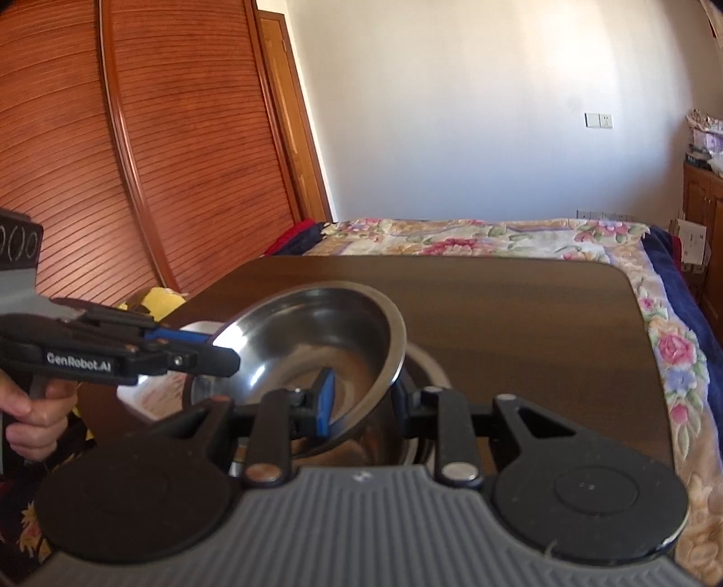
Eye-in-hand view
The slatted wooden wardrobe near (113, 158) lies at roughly 75 cm from the camera.
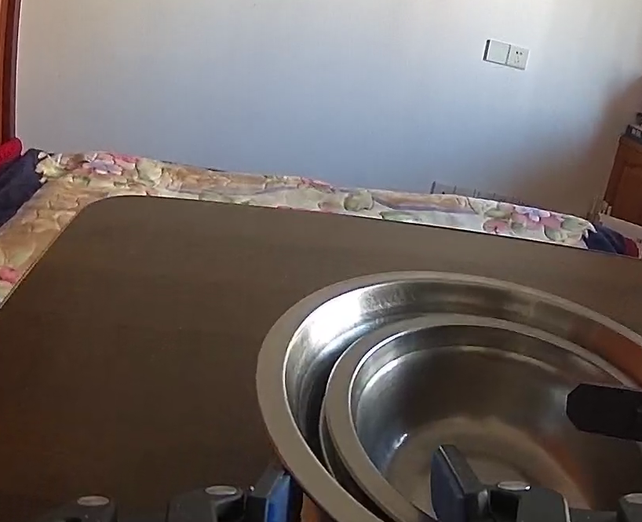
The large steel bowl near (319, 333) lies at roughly 20 cm from the camera.
